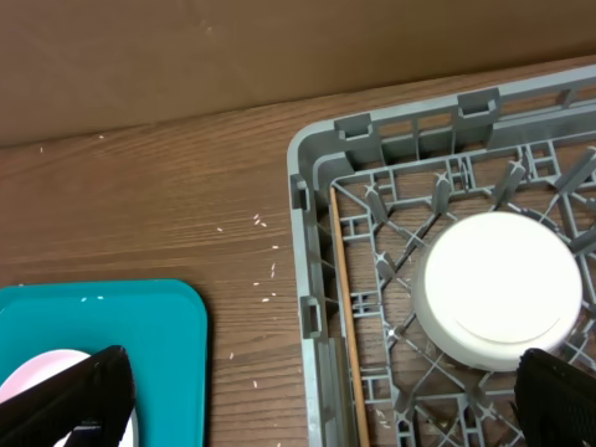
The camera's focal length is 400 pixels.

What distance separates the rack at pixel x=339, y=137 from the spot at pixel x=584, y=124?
About 8.2 in.
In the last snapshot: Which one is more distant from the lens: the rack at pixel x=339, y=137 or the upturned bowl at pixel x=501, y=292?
The rack.
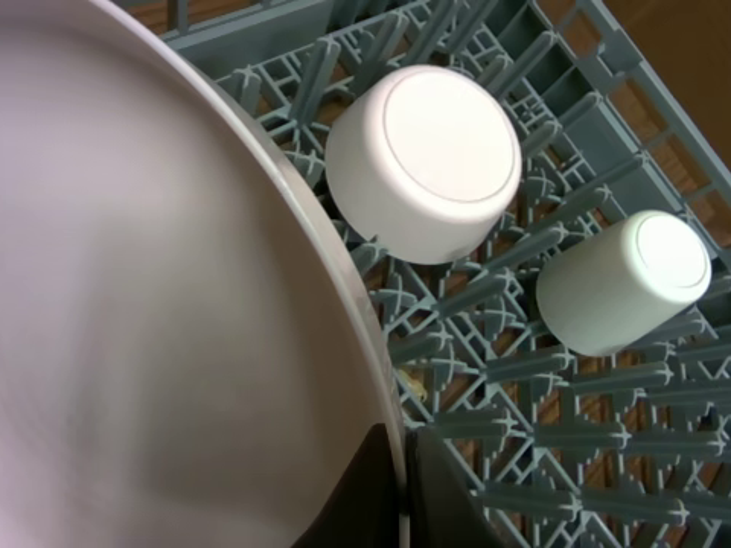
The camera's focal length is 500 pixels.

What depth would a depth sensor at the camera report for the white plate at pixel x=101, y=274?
About 4.7 in.
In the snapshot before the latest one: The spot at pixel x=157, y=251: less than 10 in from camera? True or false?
False.
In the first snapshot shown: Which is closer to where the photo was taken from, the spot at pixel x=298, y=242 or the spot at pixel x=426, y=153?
The spot at pixel x=298, y=242.
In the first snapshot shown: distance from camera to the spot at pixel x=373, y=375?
About 13.5 in.
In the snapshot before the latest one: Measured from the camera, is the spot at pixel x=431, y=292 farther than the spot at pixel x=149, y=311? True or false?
False.
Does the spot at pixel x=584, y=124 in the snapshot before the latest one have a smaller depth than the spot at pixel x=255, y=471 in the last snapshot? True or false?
False.
